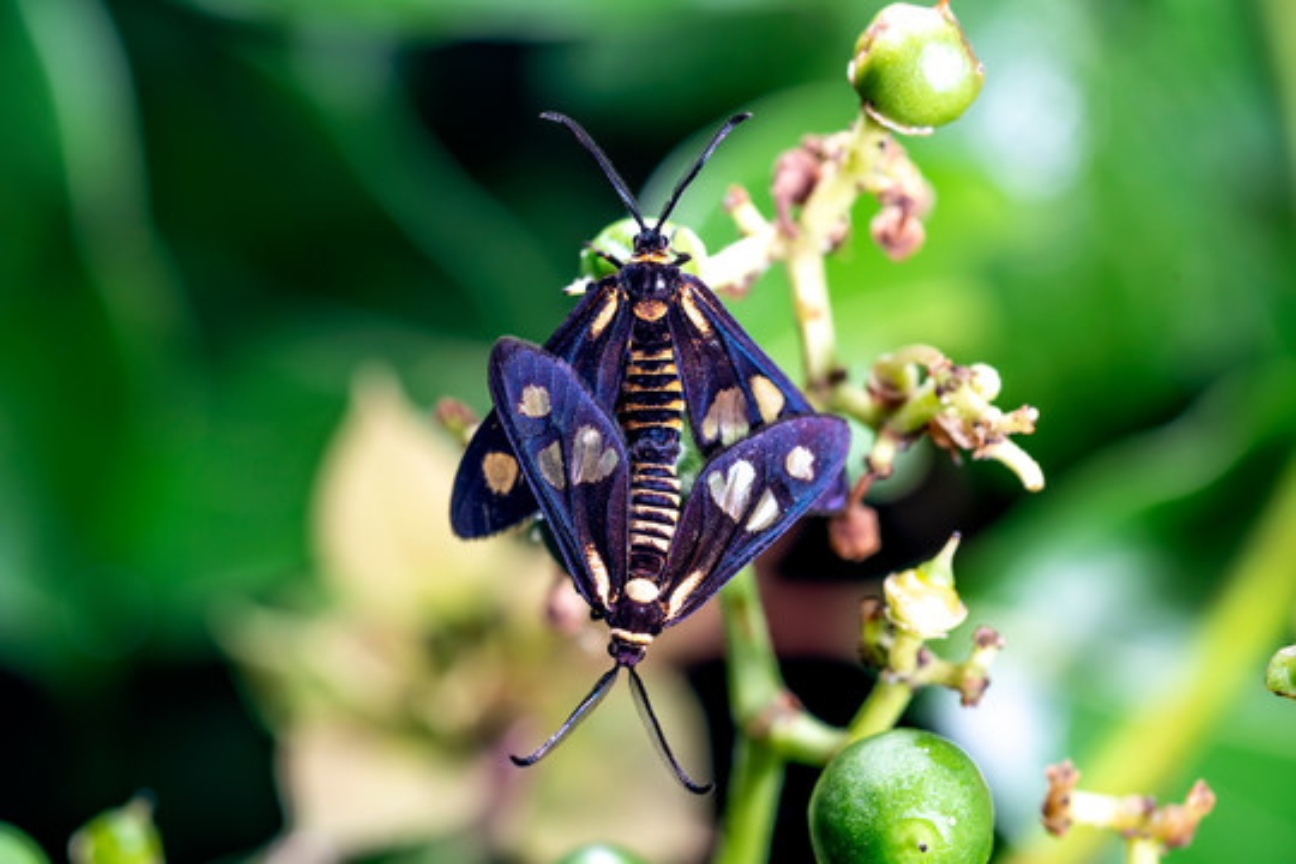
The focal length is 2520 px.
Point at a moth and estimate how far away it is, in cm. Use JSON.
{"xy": [649, 512], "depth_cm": 12.9}
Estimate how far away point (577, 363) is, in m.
0.135
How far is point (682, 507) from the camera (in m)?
0.132
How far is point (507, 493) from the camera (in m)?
0.139
